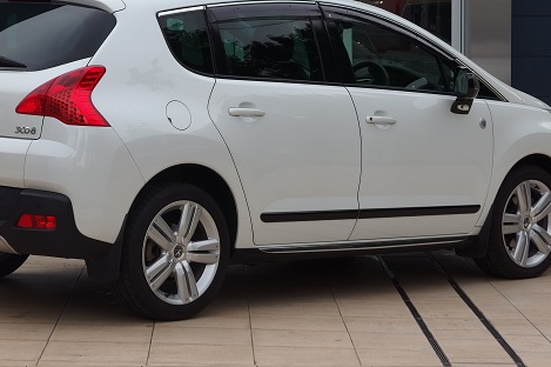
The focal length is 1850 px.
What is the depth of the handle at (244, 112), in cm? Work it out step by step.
Opposite edges: (228, 112), (265, 112)
Actual size: about 17.7 cm
Size in the image = 265 - 228 = 37 px
Distance from the camera = focal length * actual size / size in the image = 1850 * 17.7 / 37 = 885.0 cm
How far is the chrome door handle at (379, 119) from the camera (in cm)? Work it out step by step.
Opposite edges: (365, 119), (396, 121)
Actual size: about 15.8 cm
Size in the image = sqrt((396 - 365)^2 + (121 - 119)^2) = 31 px
Distance from the camera = focal length * actual size / size in the image = 1850 * 15.8 / 31 = 942.9 cm
